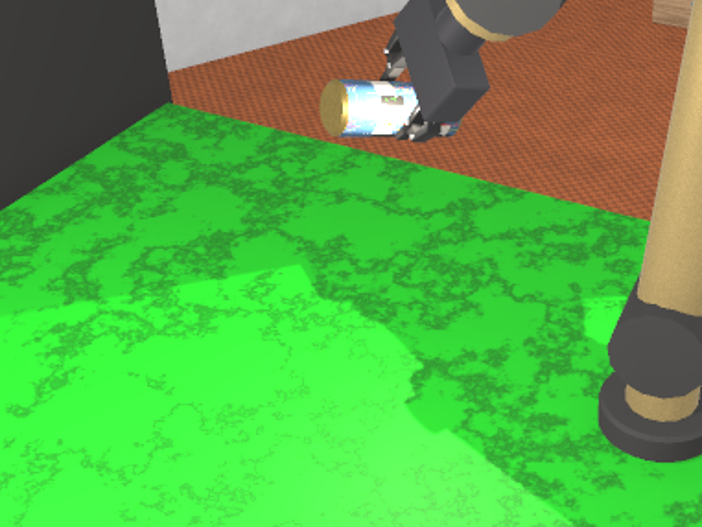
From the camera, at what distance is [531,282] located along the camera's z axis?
143.8 cm

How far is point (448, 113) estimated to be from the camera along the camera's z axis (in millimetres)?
1061

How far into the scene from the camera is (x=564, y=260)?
57.97 inches

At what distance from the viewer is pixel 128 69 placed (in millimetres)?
1806

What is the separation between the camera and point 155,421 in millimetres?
1279

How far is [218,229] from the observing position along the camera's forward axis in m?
1.586

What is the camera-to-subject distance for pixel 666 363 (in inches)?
43.39
